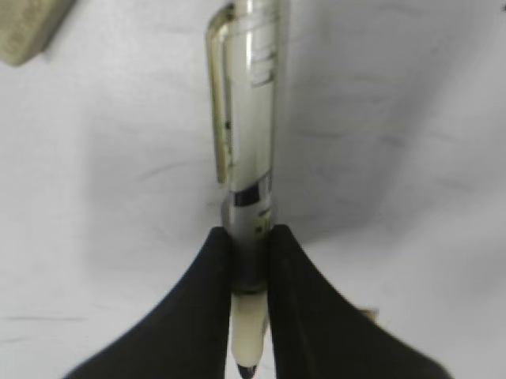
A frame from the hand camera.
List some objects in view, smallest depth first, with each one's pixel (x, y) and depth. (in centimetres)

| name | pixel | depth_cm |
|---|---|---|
| beige plastic object | [26, 26] | 9.3 |
| beige plastic object | [248, 312] | 12.7 |

